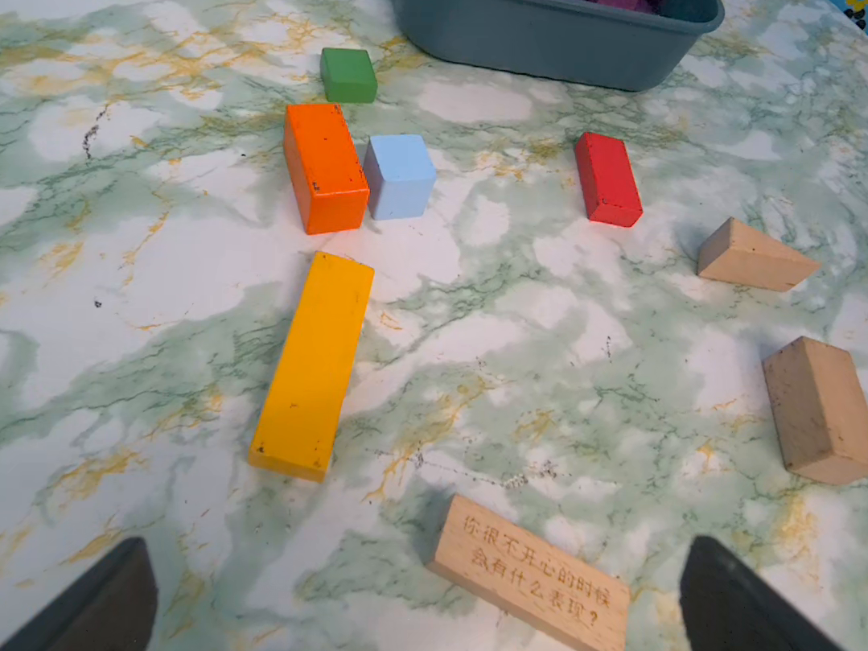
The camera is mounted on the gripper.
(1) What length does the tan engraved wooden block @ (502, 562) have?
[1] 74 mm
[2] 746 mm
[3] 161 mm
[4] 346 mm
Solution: 1
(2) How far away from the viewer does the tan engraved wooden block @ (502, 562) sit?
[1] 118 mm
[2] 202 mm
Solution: 2
